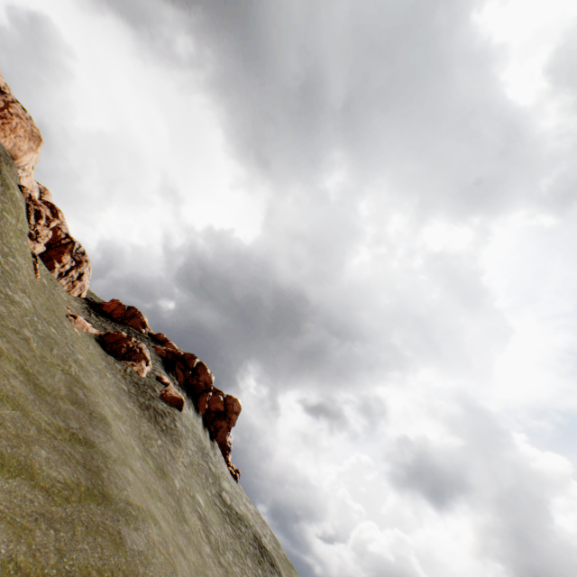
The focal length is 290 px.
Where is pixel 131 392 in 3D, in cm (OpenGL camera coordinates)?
(-1404, -929, -2575)

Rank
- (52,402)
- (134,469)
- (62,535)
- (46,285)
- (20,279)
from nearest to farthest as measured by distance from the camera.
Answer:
(62,535)
(52,402)
(134,469)
(20,279)
(46,285)

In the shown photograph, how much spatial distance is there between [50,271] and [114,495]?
33.1 m

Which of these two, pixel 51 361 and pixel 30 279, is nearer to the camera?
pixel 51 361

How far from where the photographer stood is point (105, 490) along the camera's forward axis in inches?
408

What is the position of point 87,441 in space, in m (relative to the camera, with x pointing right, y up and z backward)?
(-8.52, -6.46, -12.20)

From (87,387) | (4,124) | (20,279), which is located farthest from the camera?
(4,124)

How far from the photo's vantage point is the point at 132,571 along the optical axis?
8227 mm

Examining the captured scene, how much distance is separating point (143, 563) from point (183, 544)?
21.4 feet

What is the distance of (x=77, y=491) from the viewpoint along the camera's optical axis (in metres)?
9.15

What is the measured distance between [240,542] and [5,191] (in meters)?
34.3

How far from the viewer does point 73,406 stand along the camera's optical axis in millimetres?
13844

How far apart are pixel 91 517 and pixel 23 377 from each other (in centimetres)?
704

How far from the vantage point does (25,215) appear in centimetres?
2734

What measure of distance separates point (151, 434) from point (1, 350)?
13290 millimetres

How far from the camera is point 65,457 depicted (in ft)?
33.2

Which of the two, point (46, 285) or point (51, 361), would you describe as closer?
point (51, 361)

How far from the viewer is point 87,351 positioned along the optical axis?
2484 centimetres

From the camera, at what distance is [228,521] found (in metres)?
23.8

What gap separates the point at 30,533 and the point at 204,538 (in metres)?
14.8

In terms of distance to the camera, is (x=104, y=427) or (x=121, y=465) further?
(x=104, y=427)

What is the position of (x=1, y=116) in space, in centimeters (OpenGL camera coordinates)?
(-3140, 1878, -3155)

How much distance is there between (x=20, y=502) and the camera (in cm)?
720
